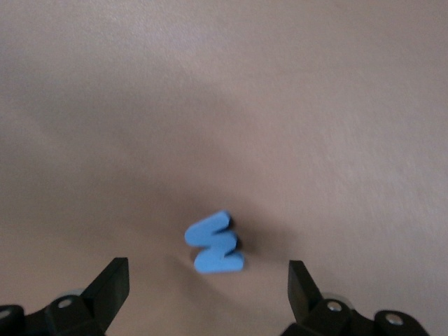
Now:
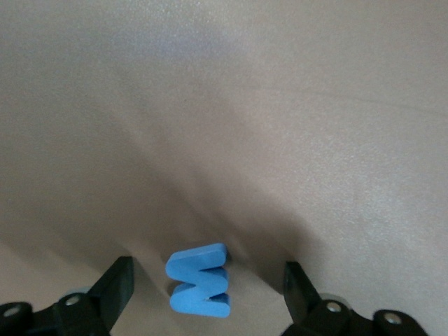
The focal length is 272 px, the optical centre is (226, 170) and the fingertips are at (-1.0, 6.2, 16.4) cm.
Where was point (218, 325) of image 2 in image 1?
[236, 278]
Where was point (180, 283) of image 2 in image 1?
[199, 248]
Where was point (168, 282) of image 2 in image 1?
[189, 250]
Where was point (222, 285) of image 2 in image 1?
[232, 242]
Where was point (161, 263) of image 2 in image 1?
[181, 236]
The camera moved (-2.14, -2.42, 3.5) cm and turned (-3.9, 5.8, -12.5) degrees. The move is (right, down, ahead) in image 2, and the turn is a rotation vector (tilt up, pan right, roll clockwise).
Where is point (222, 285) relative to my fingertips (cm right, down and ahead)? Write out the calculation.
In image 1: (232, 242)
Lens distortion: small
With the camera's turn undone = (232, 242) rotated by (3.9, -5.8, 12.5) degrees = (191, 220)
Parallax in y = 220 - 285 = -65 px
Pixels from centre = 220 - 170 = 50 px
Depth = (focal length × move down - pixels from centre × move ahead) / parallax = (272 × (-2.42) - 50 × 3.5) / (-65) = (-658.24 - 175) / (-65) = -833.24 / (-65) = 12.8 cm
Right of the camera = (x - centre x) × depth / focal length = (222 - 226) × 12.8 / 272 = -0.2 cm
Down from the camera = (y - centre y) × depth / focal length = (285 - 170) × 12.8 / 272 = 5.4 cm
Offset = (right, down, depth) - fingertips = (-0.2, 5.4, 12.8) - (-1.0, 6.2, 16.4) = (0.8, -0.8, -3.6) cm
Would closing now pinch that exact spot? maybe
